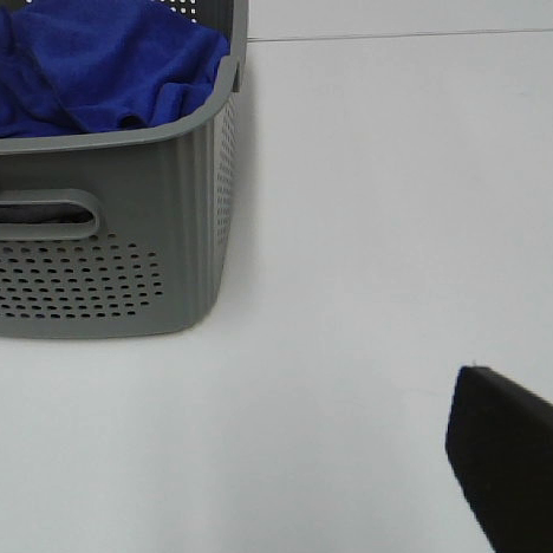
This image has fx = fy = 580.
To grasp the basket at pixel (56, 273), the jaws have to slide left.
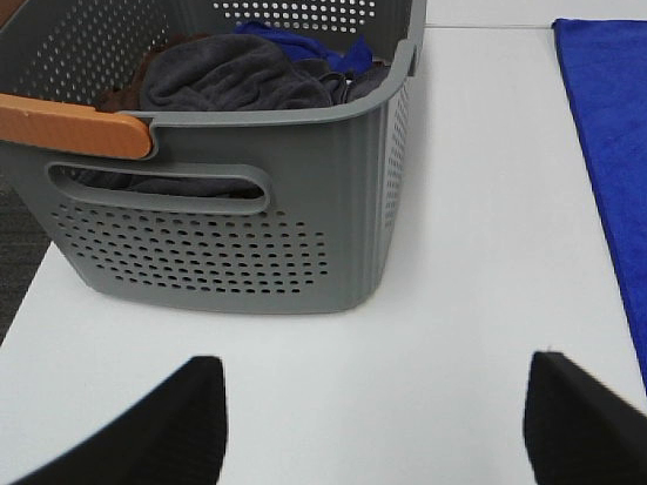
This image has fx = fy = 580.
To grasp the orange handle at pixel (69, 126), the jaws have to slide left.
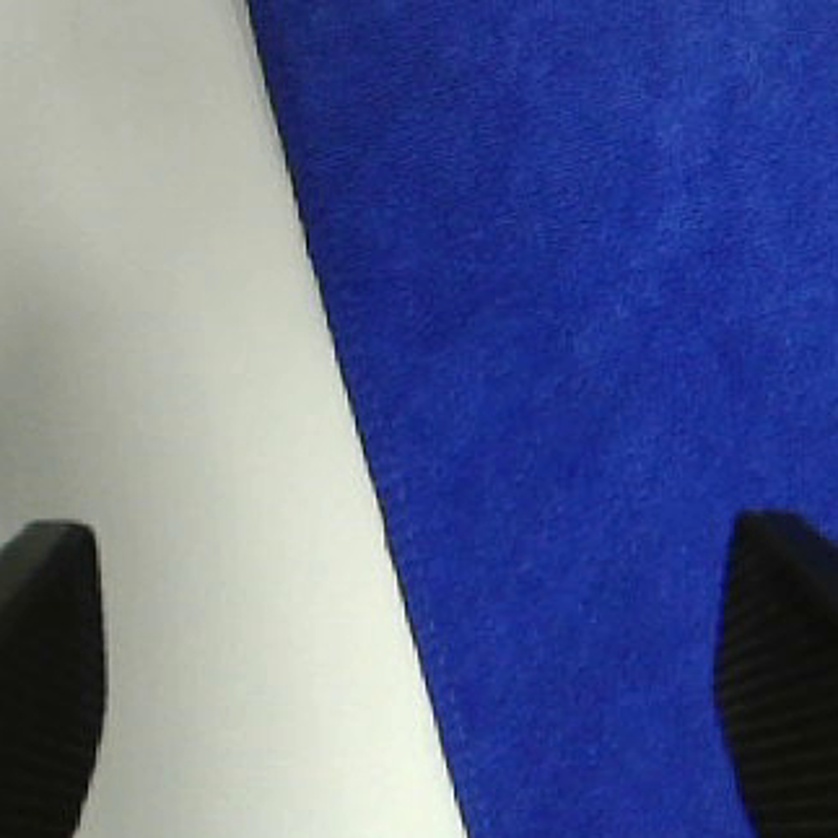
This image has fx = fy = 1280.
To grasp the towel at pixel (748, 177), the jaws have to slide right.
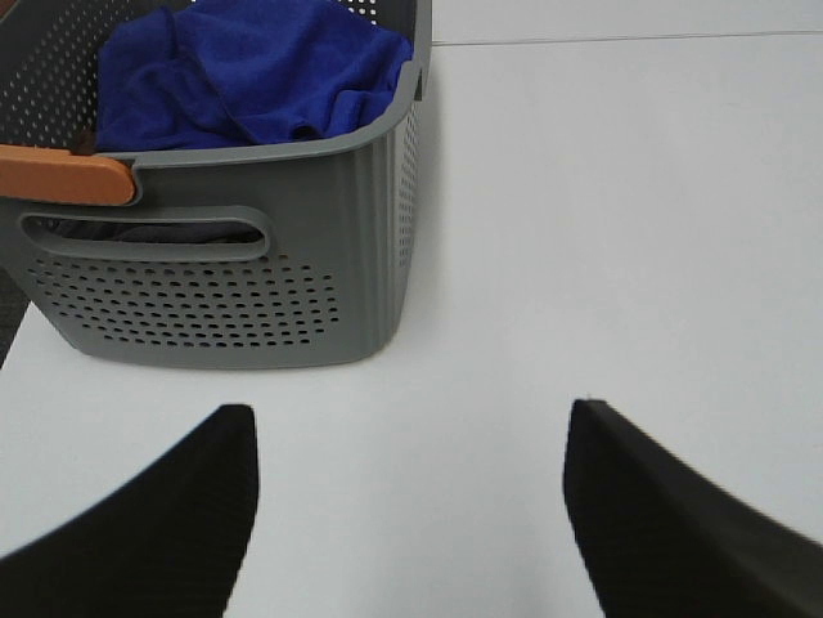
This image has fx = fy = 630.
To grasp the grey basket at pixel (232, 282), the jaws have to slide left.
